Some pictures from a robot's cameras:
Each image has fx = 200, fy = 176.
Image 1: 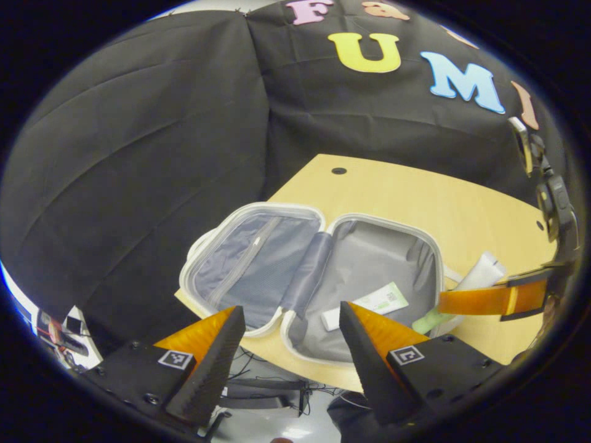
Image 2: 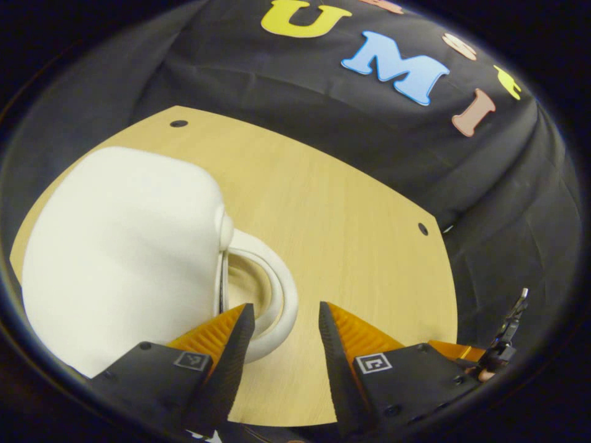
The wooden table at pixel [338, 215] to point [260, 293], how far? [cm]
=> roughly 30.8 centimeters
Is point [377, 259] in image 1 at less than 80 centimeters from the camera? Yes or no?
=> yes
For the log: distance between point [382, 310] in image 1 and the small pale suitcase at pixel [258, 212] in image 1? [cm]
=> roughly 39.0 centimeters
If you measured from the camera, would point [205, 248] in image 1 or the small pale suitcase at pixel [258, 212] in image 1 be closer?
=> point [205, 248] in image 1
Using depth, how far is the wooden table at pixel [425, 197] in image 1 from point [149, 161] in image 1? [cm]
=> roughly 108.1 centimeters
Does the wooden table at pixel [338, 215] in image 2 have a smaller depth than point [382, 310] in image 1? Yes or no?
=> no
